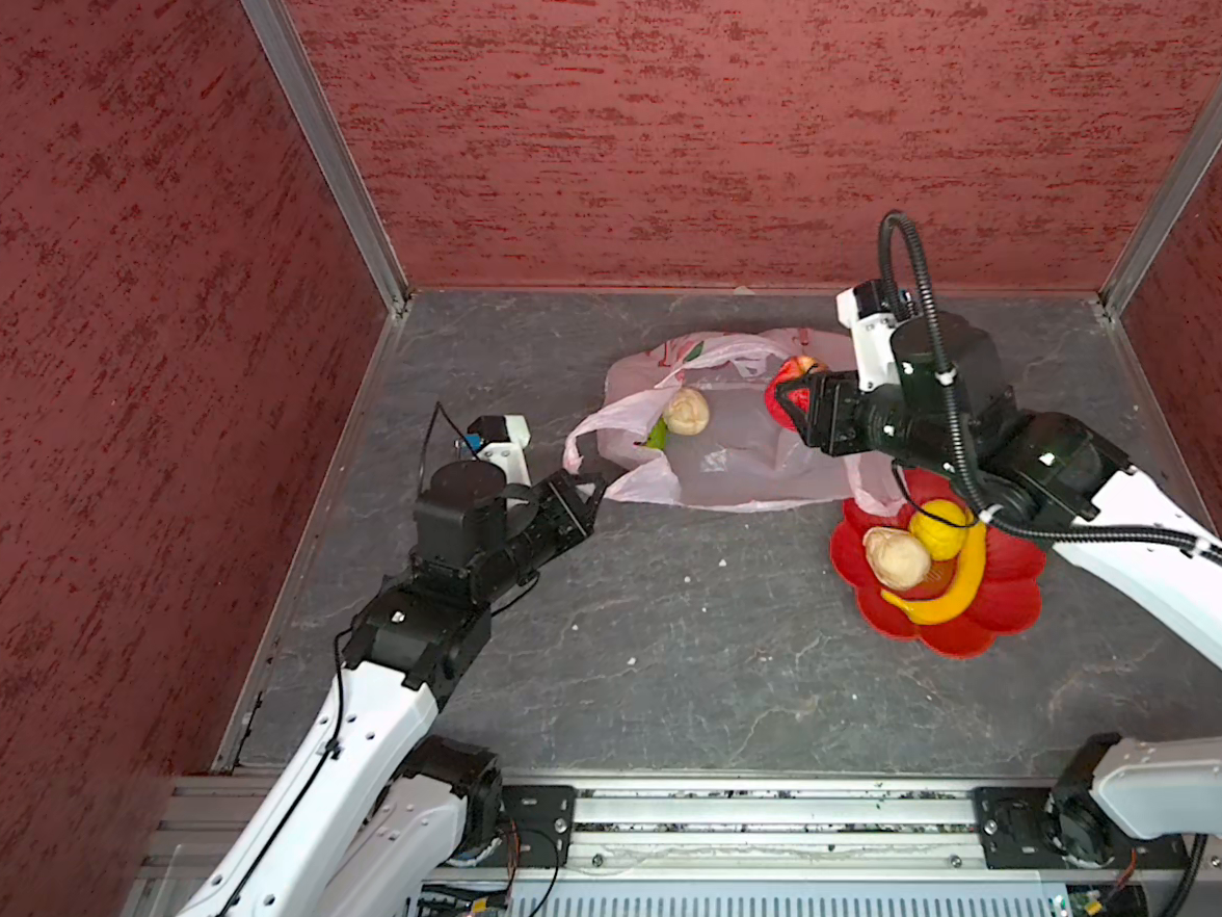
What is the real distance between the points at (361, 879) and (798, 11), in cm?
93.8
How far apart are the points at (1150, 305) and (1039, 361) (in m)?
0.21
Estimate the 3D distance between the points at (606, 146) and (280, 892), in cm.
87.7
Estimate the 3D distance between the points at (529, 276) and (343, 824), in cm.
91.0
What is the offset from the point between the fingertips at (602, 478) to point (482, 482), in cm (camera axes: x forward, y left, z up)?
-19.0, 6.3, 2.6
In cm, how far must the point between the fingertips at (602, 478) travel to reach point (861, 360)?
30.9
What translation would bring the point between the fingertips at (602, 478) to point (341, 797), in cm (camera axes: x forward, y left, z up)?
-31.4, 11.1, -14.9
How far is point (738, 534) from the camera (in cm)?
96.4
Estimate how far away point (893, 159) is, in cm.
107.0
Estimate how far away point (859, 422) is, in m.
0.62
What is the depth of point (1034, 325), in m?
1.20
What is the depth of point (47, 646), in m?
0.62
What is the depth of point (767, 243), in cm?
118.6
